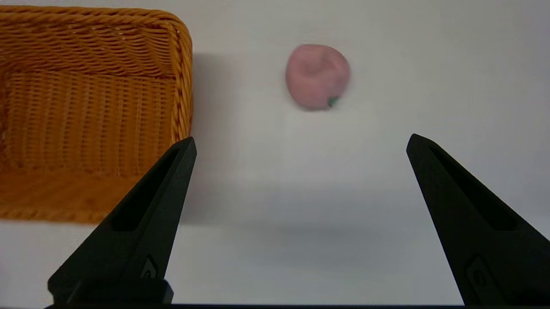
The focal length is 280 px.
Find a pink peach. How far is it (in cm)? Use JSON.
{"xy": [318, 76], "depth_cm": 27.8}
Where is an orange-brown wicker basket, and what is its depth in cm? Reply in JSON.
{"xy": [86, 115], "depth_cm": 32.7}
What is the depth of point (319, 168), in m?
0.319
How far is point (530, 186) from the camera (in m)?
0.304
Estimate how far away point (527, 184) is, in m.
0.304
